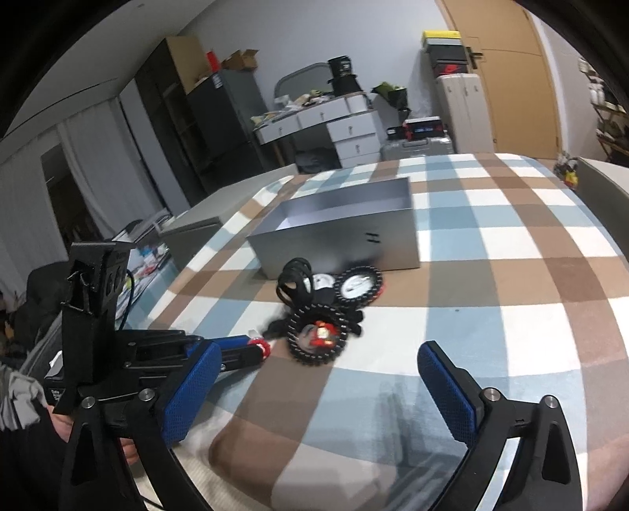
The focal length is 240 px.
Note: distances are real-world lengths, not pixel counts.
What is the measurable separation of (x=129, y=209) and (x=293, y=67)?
274.6 centimetres

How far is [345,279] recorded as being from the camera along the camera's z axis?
241mm

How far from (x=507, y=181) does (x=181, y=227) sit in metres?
0.798

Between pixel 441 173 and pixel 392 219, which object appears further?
pixel 441 173

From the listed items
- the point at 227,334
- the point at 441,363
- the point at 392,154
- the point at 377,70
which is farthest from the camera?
the point at 377,70

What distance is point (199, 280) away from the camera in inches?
14.77

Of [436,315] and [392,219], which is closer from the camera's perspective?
[436,315]

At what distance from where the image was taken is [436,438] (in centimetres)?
10.4

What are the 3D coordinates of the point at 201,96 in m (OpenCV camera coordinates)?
(-1.094, -1.607, 1.577)

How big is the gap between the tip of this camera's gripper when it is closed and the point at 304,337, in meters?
0.065

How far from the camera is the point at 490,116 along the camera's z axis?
1.342 meters

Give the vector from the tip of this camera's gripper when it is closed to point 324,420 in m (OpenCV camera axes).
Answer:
(0.001, 0.061, 0.009)

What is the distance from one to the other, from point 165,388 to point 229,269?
316mm

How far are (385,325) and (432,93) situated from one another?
2163mm

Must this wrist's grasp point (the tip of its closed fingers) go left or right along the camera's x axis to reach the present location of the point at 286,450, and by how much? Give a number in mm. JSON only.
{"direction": "left", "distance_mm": 23}

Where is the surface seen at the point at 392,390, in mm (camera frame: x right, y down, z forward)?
(47, 77, 141)

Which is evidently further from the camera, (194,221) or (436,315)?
(194,221)

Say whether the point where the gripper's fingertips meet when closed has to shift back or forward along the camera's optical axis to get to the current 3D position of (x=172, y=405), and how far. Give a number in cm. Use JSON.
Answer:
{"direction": "back", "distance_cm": 6.8}

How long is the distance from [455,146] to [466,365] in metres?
1.689

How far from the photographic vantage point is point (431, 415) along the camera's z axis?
4.62 inches

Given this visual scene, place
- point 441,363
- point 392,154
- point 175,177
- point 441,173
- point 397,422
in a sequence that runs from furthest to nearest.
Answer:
1. point 175,177
2. point 392,154
3. point 441,173
4. point 397,422
5. point 441,363

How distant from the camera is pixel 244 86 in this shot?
1.666 m

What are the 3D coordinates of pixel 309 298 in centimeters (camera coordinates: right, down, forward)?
(-0.9, 2.2, 20.3)

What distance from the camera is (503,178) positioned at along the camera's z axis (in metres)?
0.321

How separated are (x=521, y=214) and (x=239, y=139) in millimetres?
2150

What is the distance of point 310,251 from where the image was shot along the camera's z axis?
0.252m

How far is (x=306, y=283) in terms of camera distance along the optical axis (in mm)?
210
